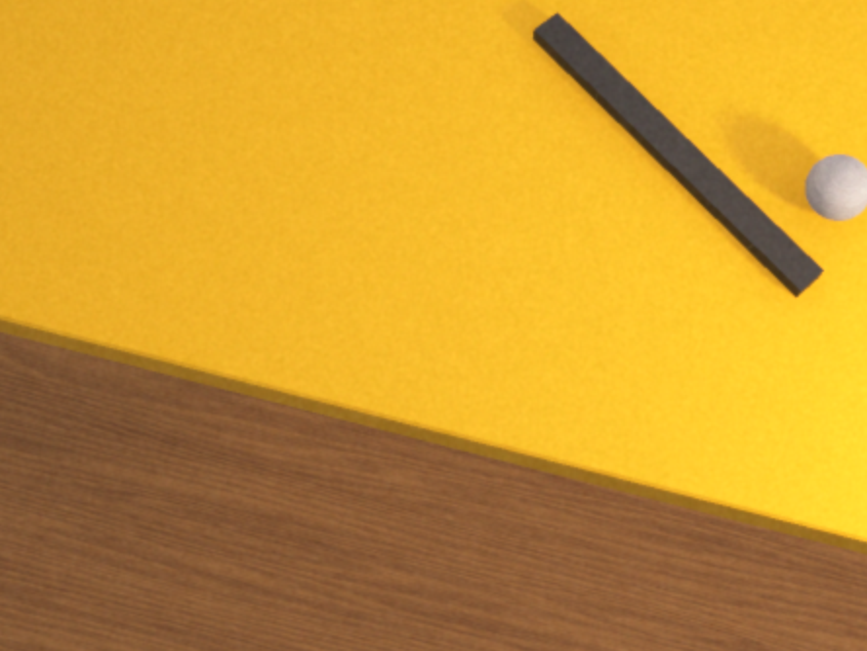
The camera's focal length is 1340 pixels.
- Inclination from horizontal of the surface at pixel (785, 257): 1°
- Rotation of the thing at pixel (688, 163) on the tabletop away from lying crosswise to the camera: 49°
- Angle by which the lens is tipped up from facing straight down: 21°
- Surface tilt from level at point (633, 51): 0°
